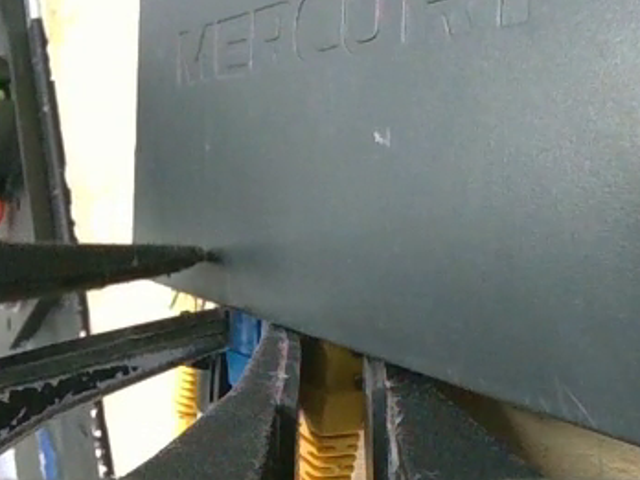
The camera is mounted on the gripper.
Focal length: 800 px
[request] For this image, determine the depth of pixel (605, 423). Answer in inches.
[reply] 3.2 inches
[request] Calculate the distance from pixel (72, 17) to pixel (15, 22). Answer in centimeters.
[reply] 6.2 centimeters
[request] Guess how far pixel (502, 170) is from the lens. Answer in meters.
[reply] 0.091 meters
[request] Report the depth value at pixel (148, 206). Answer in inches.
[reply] 6.9 inches
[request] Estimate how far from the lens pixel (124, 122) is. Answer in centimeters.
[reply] 27.5 centimeters
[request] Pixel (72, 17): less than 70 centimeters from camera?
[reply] yes
